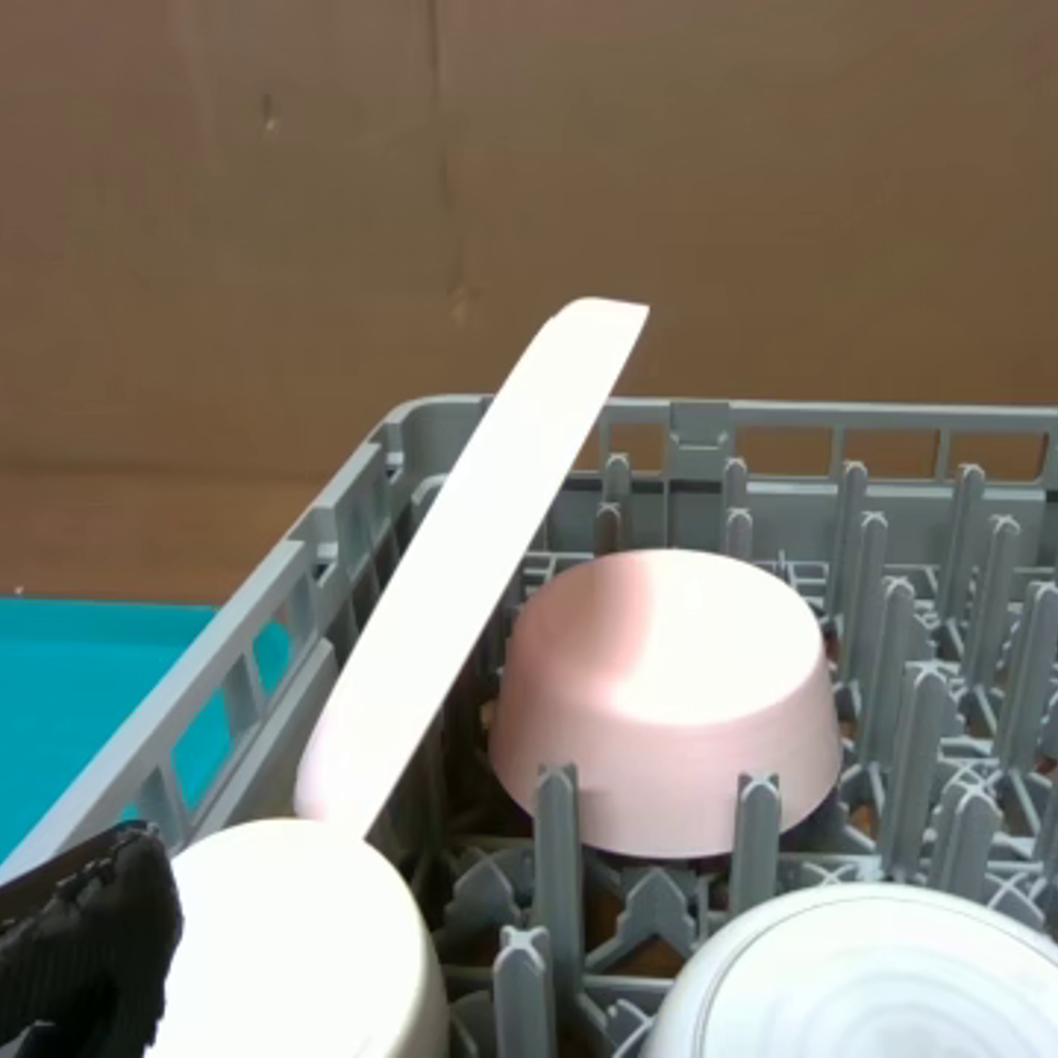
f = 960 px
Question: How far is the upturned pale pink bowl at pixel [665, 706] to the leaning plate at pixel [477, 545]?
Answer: 8 cm

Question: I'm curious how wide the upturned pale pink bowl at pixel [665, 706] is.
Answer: 10 cm

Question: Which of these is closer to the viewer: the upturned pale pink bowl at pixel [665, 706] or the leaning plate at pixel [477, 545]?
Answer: the leaning plate

